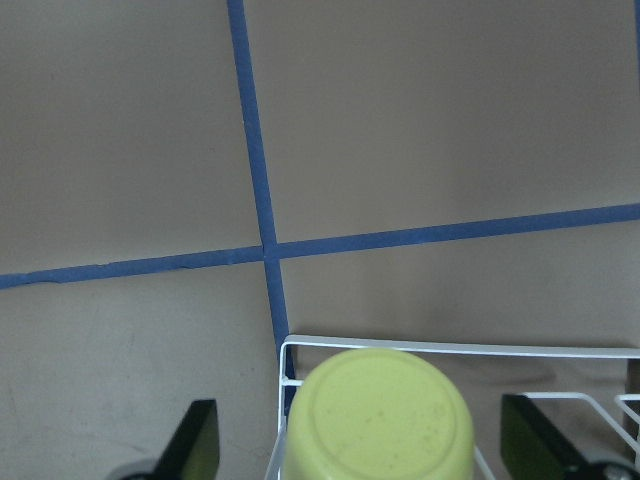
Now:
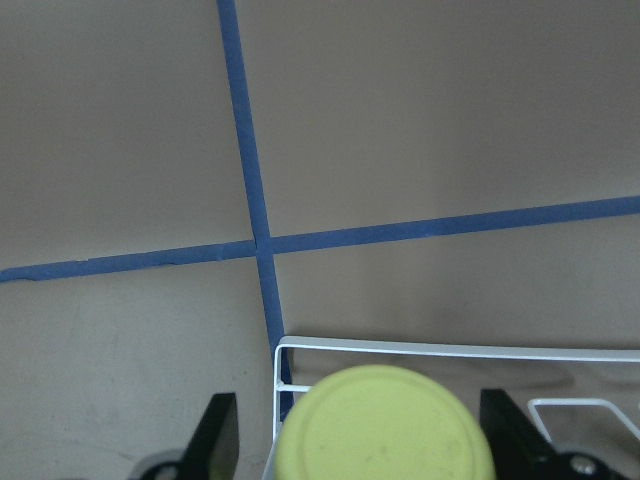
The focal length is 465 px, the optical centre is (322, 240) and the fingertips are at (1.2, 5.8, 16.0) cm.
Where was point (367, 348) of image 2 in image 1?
[366, 345]
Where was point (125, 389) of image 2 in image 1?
[140, 385]
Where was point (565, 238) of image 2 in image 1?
[547, 245]
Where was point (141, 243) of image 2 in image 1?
[157, 248]
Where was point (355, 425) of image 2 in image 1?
[357, 393]
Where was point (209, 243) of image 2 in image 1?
[220, 248]
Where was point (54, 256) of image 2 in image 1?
[76, 260]
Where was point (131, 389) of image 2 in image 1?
[145, 385]
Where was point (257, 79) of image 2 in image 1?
[265, 92]
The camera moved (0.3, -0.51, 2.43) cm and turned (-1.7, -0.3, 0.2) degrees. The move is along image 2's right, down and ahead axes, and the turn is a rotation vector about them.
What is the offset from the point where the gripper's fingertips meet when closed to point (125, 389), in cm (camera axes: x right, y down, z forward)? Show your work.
Match in image 1: (140, 385)
Lens distortion: small
Corrected for the turn = (140, 385) rotated by (1.7, 0.3, -0.2) degrees = (145, 370)
Disparity in x = 145 - 125 = 20 px
Pixels from centre = 145 - 322 = -177 px
Depth = (focal length * move right - pixels from centre * move ahead) / disparity = (465 * 0.3 - (-177) * 2.43) / 20 = (139.5 - (-430.11)) / 20 = 569.61 / 20 = 28.5 cm
Right of the camera = (x - centre x) * depth / focal length = (125 - 322) * 28.5 / 465 = -12.1 cm
Down from the camera = (y - centre y) * depth / focal length = (389 - 240) * 28.5 / 465 = 9.1 cm
Offset = (right, down, depth) - fingertips = (-12.1, 9.1, 28.5) - (1.2, 5.8, 16.0) = (-13.3, 3.3, 12.5) cm
Would closing now pinch that exact spot? no
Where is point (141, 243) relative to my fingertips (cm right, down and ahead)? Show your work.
Match in image 1: (157, 248)
Lens distortion: small
Corrected for the turn = (157, 248) rotated by (1.7, 0.3, -0.2) degrees = (160, 235)
Disparity in x = 160 - 141 = 19 px
Pixels from centre = 160 - 322 = -162 px
Depth = (focal length * move right - pixels from centre * move ahead) / disparity = (465 * 0.3 - (-162) * 2.43) / 19 = (139.5 - (-393.66)) / 19 = 533.16 / 19 = 28.1 cm
Right of the camera = (x - centre x) * depth / focal length = (141 - 322) * 28.1 / 465 = -10.9 cm
Down from the camera = (y - centre y) * depth / focal length = (243 - 240) * 28.1 / 465 = 0.2 cm
Offset = (right, down, depth) - fingertips = (-10.9, 0.2, 28.1) - (1.2, 5.8, 16.0) = (-12.1, -5.6, 12.1) cm
Would closing now pinch that exact spot? no
